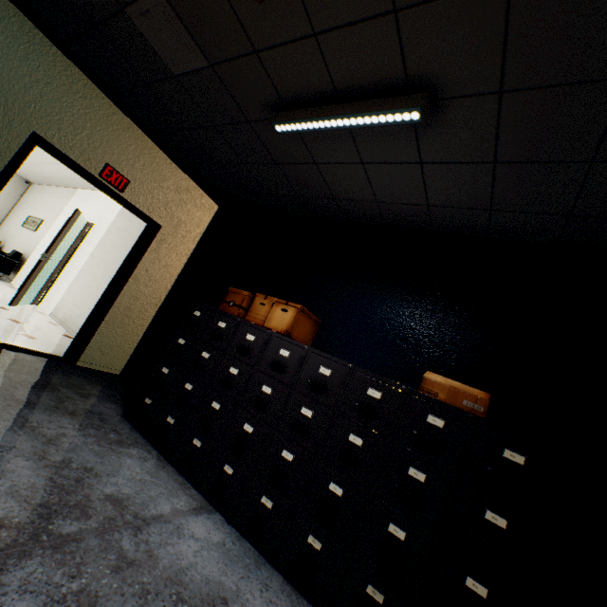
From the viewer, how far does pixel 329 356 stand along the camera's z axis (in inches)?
89.4

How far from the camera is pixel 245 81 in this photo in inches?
93.3

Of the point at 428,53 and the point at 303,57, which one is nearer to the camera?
the point at 428,53

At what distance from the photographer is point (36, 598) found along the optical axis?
1.10 m

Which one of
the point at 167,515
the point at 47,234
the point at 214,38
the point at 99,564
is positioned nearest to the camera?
the point at 99,564

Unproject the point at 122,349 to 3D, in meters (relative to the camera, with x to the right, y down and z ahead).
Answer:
(-2.56, 0.65, 4.30)

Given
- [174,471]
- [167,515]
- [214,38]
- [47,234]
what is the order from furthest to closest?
[47,234], [174,471], [214,38], [167,515]

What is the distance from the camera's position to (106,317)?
403 cm

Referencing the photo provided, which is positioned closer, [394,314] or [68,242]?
[394,314]

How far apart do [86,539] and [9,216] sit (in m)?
13.4

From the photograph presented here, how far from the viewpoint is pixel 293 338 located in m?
2.65

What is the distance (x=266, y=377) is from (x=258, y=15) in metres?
2.43

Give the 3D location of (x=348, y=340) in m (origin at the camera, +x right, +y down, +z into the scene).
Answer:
(0.45, 0.36, 3.00)

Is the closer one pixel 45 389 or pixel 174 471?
pixel 174 471

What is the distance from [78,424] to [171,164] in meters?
3.38

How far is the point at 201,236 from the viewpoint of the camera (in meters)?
4.84

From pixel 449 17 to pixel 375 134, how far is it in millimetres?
840

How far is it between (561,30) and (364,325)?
2.24m

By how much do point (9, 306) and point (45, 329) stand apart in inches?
41.2

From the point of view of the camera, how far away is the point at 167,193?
4250mm

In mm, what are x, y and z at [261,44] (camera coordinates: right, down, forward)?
(-282, -1731, 2025)

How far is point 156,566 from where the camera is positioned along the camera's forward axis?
1477mm

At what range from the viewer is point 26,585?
1126mm
